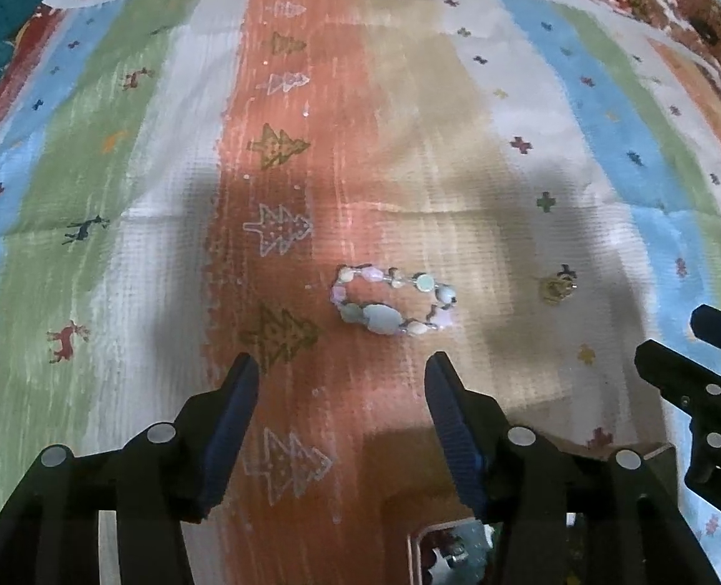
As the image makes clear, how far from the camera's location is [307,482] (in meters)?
0.172

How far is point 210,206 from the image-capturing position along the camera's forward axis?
225 millimetres

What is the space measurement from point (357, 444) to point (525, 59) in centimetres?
39.4

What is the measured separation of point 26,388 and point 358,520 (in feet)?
0.710

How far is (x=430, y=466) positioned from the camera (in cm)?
18.7

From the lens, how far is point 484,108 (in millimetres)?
286

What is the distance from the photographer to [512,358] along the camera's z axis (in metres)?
0.215

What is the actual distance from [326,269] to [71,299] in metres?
0.167

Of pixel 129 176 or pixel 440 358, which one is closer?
pixel 440 358

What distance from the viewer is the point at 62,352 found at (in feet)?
0.598

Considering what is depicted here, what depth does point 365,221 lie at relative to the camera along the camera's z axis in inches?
9.30

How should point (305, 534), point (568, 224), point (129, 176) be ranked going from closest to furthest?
1. point (305, 534)
2. point (129, 176)
3. point (568, 224)

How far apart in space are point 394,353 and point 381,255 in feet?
0.196

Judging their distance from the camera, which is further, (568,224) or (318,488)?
(568,224)

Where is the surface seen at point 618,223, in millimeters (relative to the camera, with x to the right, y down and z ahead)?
(207, -51, 253)

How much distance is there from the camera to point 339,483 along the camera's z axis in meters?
0.175

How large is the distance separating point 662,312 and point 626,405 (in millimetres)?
85

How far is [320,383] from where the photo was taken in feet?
0.639

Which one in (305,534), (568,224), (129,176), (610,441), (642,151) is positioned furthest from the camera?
(642,151)

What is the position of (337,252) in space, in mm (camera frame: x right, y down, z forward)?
(-14, -23, 226)

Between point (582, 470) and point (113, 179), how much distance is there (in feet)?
0.995

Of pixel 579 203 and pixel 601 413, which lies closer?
pixel 601 413

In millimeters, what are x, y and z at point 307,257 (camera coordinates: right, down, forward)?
(-31, -20, 222)
